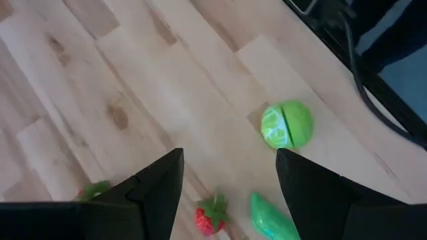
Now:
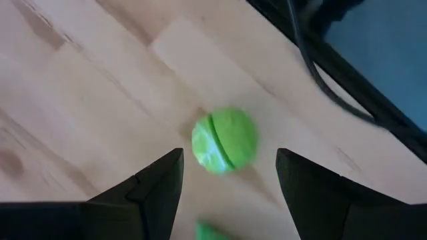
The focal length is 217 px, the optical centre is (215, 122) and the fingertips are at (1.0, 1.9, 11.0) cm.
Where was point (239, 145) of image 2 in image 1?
[301, 128]
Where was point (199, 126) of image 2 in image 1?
[272, 109]
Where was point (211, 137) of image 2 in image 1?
[281, 116]
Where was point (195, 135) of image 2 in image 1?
[267, 115]
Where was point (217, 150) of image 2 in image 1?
[284, 127]
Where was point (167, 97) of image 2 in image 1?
[243, 91]
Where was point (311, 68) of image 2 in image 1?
[361, 89]
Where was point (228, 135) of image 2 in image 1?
[295, 118]
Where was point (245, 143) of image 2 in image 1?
[306, 128]
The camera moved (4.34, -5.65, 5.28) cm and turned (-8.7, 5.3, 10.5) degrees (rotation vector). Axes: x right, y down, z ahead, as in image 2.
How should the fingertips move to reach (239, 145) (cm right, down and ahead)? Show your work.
In image 1: (301, 128)
Lens distortion: small
With the camera's turn undone = (301, 128) rotated by (8.7, -5.3, -10.5) degrees = (276, 82)
Shift in y = 82 − 145 = -63 px
Pixels from centre = 82 − 122 = -40 px
Depth = (focal length × move down − pixels from centre × move ahead) ÷ shift = (217 × (-5.65) − (-40) × 5.28) ÷ (-63) = (-1226.05 − (-211.2)) ÷ (-63) = -1014.85 ÷ (-63) = 16.1 cm
Right of the camera = (x − centre x) × depth ÷ focal length = (239 − 215) × 16.1 ÷ 217 = 1.8 cm
Down from the camera = (y − centre y) × depth ÷ focal length = (145 − 122) × 16.1 ÷ 217 = 1.7 cm
From the fingertips = (right, down, depth) − fingertips = (1.8, 1.7, 16.1) − (1.0, 1.9, 11.0) = (0.8, -0.2, 5.1) cm
Would closing now pinch that exact spot? no
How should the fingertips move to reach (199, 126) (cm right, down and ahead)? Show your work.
In image 1: (272, 109)
Lens distortion: small
With the camera's turn undone = (272, 109) rotated by (8.7, -5.3, -10.5) degrees = (246, 68)
Shift in y = 68 − 126 = -58 px
Pixels from centre = 68 − 122 = -54 px
Depth = (focal length × move down − pixels from centre × move ahead) ÷ shift = (217 × (-5.65) − (-54) × 5.28) ÷ (-58) = (-1226.05 − (-285.12)) ÷ (-58) = -940.93 ÷ (-58) = 16.2 cm
Right of the camera = (x − centre x) × depth ÷ focal length = (199 − 215) × 16.2 ÷ 217 = -1.2 cm
Down from the camera = (y − centre y) × depth ÷ focal length = (126 − 122) × 16.2 ÷ 217 = 0.3 cm
From the fingertips = (right, down, depth) − fingertips = (-1.2, 0.3, 16.2) − (1.0, 1.9, 11.0) = (-2.2, -1.6, 5.2) cm
Would closing now pinch that exact spot? no
